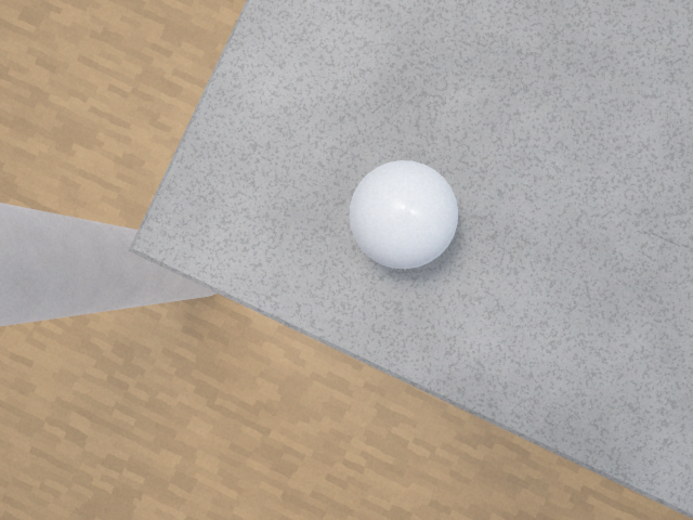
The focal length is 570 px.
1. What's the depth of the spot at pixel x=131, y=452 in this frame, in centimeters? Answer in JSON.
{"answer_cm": 94.8}
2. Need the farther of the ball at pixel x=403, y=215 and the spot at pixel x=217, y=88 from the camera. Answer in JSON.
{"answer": "spot at pixel x=217, y=88"}
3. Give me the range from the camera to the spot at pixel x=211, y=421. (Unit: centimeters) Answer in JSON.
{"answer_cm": 94.5}
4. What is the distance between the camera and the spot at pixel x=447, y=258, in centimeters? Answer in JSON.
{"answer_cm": 22.9}
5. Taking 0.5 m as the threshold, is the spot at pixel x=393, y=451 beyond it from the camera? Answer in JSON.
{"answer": true}
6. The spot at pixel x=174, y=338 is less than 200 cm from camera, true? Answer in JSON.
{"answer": true}
